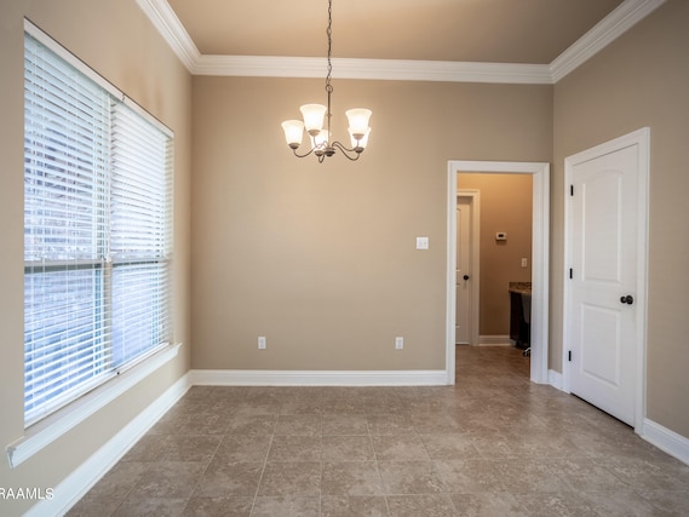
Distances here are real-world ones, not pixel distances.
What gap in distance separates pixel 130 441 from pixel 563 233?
385 centimetres

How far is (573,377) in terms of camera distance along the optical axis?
3.37 m

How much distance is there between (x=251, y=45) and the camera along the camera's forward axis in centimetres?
317

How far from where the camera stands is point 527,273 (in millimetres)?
5319

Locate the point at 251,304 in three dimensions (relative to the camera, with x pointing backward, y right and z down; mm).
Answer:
(-3491, -893, 440)

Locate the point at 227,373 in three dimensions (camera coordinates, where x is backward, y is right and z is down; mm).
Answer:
(-3471, -1119, 1094)

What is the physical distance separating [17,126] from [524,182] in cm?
547

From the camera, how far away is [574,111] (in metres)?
3.36

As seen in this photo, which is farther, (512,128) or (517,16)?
(512,128)

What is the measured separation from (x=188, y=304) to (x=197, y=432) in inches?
48.8

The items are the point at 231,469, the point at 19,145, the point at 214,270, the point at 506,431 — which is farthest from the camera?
the point at 214,270

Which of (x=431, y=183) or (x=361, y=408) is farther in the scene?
(x=431, y=183)

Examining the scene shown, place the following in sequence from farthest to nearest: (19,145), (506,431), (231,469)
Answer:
1. (506,431)
2. (231,469)
3. (19,145)

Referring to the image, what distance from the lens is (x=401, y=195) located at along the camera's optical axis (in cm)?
355

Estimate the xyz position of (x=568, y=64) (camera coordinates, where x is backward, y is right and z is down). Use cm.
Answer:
(-339, 202, -175)

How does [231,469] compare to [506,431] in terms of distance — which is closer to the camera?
[231,469]

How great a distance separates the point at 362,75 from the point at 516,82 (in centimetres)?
150

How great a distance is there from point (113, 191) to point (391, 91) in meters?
2.58

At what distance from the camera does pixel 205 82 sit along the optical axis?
11.2 ft

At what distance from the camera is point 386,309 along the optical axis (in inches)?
141

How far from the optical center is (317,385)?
350cm

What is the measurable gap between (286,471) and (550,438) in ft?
5.94

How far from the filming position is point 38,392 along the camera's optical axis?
1605 mm
